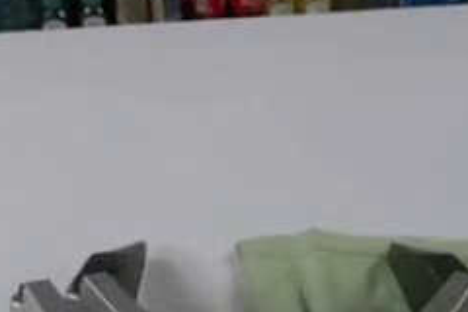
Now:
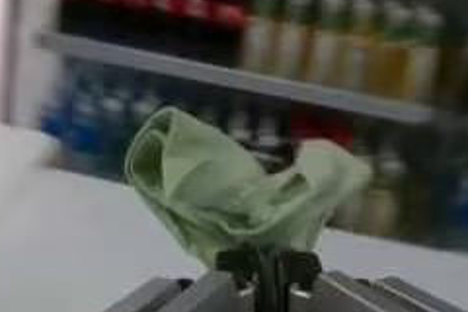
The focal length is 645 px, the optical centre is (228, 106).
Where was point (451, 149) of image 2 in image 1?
out of view
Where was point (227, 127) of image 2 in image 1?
out of view
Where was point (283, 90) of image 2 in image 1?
out of view
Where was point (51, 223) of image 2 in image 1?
out of view
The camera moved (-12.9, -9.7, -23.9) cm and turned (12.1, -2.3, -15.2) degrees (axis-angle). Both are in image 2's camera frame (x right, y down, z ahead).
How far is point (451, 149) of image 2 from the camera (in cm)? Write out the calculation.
Same point in image 1: out of view, so can't triangulate
Depth by eye ~ 137.5 cm
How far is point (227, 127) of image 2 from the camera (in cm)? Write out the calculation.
Same point in image 1: out of view, so can't triangulate
Depth by eye ~ 152.6 cm
